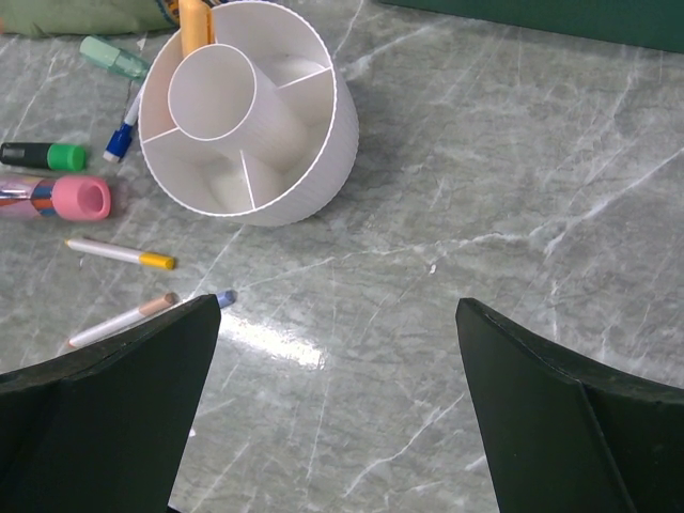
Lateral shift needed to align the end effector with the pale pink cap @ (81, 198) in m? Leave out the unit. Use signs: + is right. -0.242
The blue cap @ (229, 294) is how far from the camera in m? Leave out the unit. 0.375
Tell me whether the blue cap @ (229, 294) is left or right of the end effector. left
